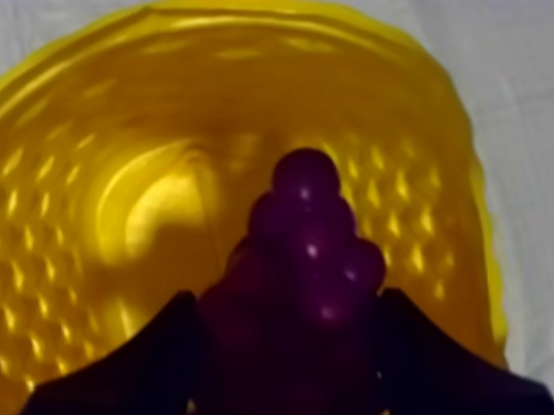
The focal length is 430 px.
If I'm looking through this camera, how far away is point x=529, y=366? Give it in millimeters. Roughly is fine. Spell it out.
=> Two hundred twenty-six millimetres.
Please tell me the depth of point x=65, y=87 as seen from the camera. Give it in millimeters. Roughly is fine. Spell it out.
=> One hundred thirty-two millimetres.
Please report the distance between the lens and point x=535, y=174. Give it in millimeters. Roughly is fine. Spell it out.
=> Two hundred twenty-eight millimetres.
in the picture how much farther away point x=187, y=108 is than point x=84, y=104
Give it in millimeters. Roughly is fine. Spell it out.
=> Thirty-one millimetres.
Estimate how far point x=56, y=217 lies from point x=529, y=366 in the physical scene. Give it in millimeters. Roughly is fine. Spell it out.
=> Two hundred eighty-one millimetres.
